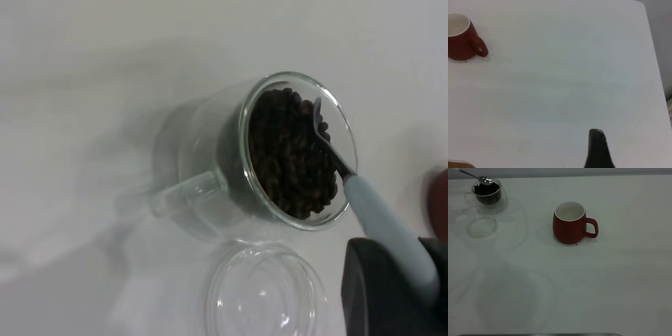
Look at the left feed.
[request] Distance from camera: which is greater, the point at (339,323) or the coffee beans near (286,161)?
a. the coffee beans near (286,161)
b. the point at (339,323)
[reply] b. the point at (339,323)
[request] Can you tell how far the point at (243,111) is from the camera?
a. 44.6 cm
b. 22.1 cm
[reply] b. 22.1 cm
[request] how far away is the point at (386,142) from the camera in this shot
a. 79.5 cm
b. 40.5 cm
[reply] b. 40.5 cm
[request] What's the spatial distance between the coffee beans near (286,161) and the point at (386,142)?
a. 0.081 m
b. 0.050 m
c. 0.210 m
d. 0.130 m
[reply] c. 0.210 m
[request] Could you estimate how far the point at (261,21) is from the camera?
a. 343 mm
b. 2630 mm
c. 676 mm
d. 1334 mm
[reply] a. 343 mm
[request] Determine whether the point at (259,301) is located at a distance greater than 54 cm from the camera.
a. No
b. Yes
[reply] a. No
